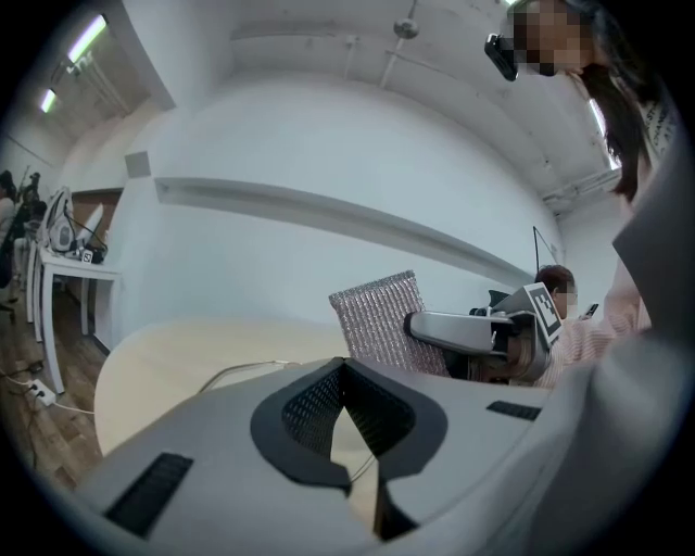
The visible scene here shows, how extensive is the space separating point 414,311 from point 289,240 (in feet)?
3.176

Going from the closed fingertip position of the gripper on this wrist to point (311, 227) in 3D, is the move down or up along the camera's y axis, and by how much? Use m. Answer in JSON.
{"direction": "up", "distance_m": 0.359}

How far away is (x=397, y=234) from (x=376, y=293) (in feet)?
3.460

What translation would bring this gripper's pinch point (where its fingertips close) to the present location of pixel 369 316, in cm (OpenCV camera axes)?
(1.4, -1.6, 3.4)

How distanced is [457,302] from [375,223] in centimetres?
90.4

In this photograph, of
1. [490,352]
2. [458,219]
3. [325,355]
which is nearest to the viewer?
[490,352]

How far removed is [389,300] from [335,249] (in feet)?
2.954

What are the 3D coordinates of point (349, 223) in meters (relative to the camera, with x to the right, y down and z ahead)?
(0.021, -0.345, 1.052)

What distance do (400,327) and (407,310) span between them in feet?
0.059

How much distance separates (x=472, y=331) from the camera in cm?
11.3

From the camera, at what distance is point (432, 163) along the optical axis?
1.051m

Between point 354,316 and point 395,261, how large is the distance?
100.5cm

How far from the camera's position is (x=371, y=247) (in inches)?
41.87

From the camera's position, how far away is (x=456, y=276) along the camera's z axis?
116.5cm

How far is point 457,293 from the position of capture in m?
1.156

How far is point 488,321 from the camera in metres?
0.111

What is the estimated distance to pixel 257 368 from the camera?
305mm

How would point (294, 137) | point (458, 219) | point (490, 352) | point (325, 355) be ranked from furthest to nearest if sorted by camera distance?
point (458, 219), point (294, 137), point (325, 355), point (490, 352)

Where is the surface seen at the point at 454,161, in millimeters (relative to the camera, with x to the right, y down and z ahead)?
(955, -1005, 1110)

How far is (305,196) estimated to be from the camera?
2.992 ft

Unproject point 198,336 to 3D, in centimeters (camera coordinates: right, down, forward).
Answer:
(-42.2, 17.5, 35.8)

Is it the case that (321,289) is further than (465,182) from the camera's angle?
No

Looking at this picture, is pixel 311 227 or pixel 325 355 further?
pixel 311 227

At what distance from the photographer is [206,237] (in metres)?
0.892

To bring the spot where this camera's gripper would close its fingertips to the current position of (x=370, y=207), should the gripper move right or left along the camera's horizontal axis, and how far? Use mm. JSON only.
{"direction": "right", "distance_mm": 139}

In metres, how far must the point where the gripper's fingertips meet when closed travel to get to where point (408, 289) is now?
0.079

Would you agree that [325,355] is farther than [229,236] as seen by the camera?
No
